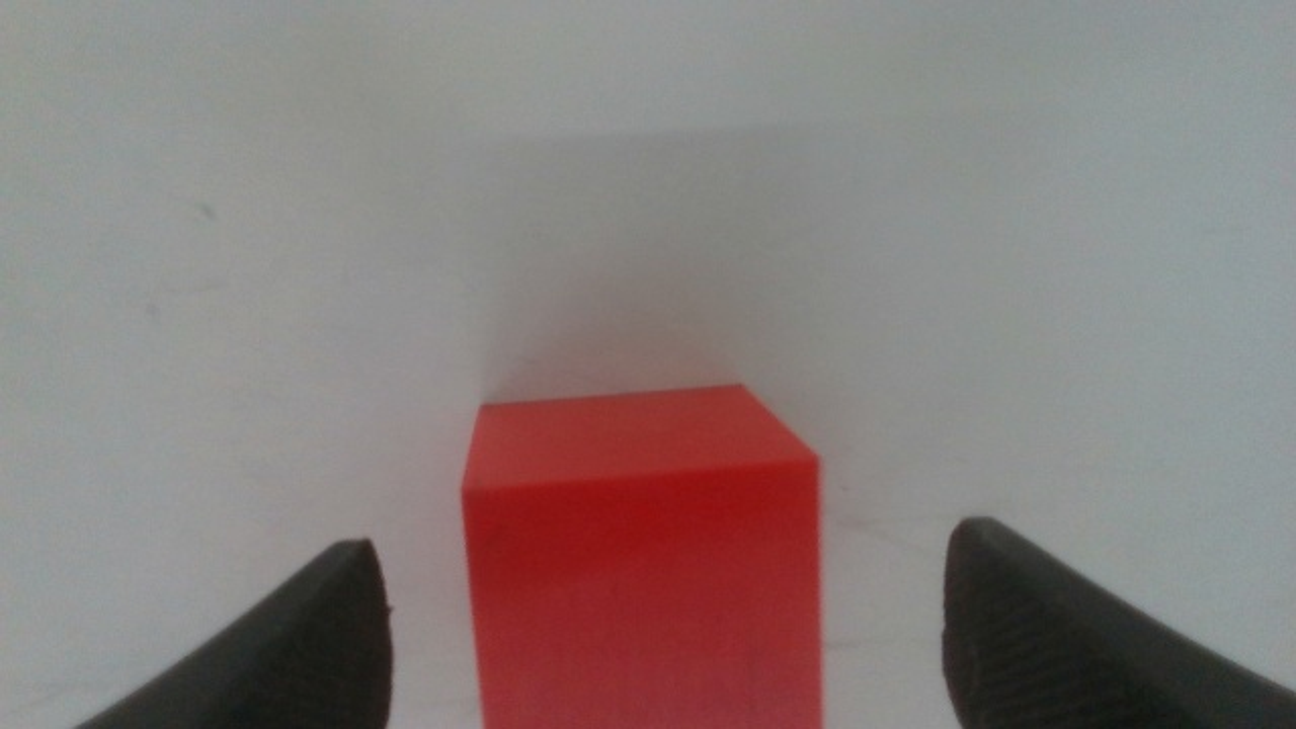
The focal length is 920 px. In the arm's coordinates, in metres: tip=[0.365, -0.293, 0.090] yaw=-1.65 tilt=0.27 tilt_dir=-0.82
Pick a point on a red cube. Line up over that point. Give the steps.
Red cube: pixel (640, 551)
Spot straight below the gripper: (656, 561)
Gap right in the picture ≈ -0.002 m
Gap up in the picture ≈ 0.002 m
Picture right, in the arm's axes = (cos(yaw), sin(yaw)) = (cos(-1.65), sin(-1.65)) = (-0.079, -0.997)
Picture up, in the arm's axes = (-sin(yaw), cos(yaw)) = (0.997, -0.079)
Move = gap right × picture right + gap up × picture up = -0.002 × (-0.079, -0.997) + 0.002 × (0.997, -0.079) = (0.002, 0.002) m
New position = tip + move = (0.365, -0.293) + (0.002, 0.002) = (0.367, -0.291) m
Distance to move = √(0.002² + 0.002²) = 0.003 m
Lined up before the move (within 0.02 m)? 0.003 < 0.02, so yes
